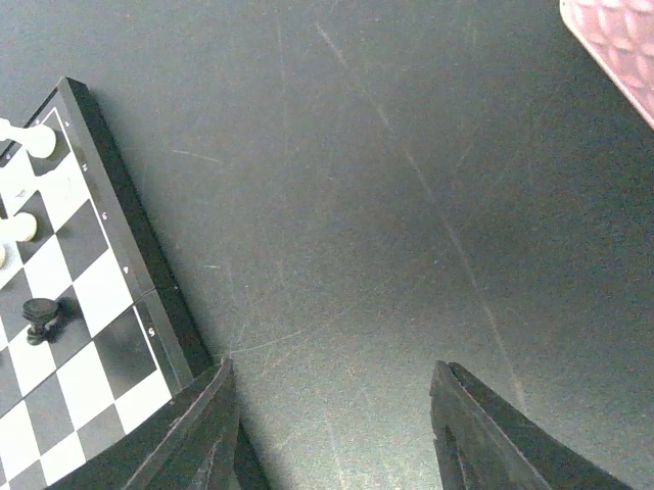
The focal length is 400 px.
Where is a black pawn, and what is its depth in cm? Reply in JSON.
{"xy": [39, 311], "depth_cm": 19.5}
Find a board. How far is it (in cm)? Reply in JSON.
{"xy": [124, 349], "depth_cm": 18.2}
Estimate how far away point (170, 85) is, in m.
0.205
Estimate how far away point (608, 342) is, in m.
0.118
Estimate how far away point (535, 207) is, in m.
0.129
